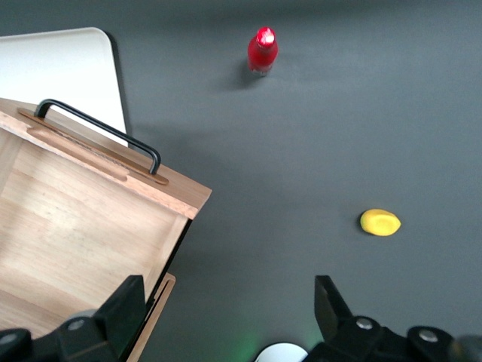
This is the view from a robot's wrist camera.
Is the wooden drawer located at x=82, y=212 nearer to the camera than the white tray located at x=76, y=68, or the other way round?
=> The wooden drawer.
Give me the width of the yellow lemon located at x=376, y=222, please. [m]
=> Around 0.057 metres.
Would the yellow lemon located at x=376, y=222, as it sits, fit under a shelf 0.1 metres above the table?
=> Yes.
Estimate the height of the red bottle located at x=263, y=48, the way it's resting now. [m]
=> Around 0.192 metres.
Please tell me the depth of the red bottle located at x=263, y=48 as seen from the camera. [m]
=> Around 0.443 metres.
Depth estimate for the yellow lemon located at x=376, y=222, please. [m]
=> Around 0.621 metres.
